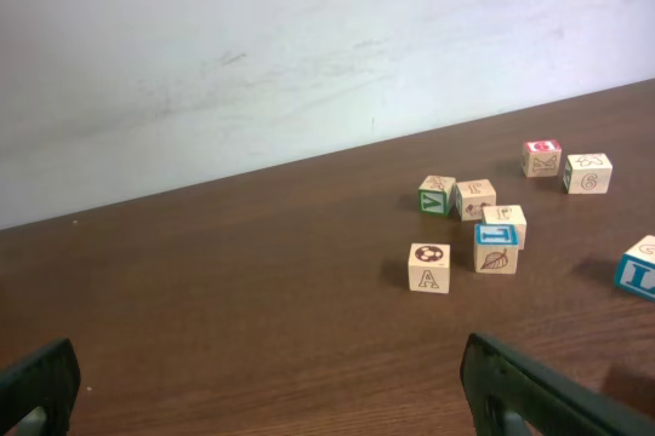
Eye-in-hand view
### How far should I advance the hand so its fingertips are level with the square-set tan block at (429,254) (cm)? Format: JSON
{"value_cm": 20.5}

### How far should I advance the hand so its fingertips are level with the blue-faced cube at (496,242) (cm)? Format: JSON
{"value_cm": 20.3}

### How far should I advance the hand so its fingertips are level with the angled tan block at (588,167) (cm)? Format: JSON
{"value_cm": 28.8}

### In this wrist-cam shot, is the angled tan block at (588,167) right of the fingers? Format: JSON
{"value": true}

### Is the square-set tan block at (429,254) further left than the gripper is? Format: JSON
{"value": false}

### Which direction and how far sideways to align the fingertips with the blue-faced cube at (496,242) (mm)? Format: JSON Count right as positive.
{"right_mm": 180}

